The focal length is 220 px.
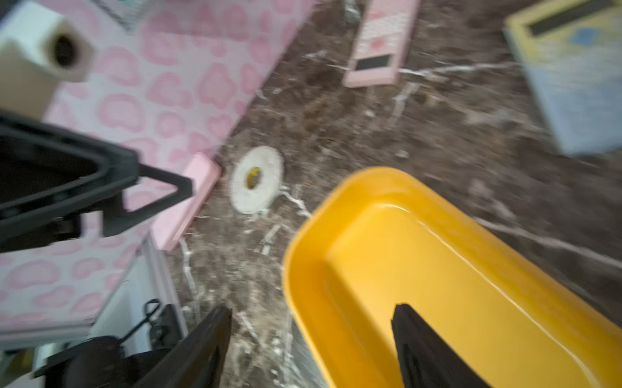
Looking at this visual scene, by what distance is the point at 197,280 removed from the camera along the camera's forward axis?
1.301ft

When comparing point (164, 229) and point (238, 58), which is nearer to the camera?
point (164, 229)

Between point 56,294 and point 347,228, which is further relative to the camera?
point 56,294

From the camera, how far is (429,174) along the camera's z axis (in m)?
0.250

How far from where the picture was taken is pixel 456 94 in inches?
10.32

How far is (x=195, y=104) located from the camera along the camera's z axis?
18.80 inches

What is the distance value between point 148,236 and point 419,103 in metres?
0.632

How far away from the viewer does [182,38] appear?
415 millimetres

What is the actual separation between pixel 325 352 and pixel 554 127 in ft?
0.910

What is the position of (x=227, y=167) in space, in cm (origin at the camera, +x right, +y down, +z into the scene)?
(-16.9, -5.3, 46.0)

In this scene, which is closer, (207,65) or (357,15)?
(357,15)

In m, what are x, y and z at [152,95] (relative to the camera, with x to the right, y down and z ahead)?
(-0.305, -0.181, 0.425)

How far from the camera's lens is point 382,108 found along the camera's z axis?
0.311 metres

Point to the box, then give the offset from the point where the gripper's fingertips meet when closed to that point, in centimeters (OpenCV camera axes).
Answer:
[438, 268], offset (12.9, 1.9, 12.2)

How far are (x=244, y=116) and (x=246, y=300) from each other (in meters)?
0.359

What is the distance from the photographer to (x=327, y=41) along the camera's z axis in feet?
1.397

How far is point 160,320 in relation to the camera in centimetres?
39.4

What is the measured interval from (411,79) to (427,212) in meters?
0.188
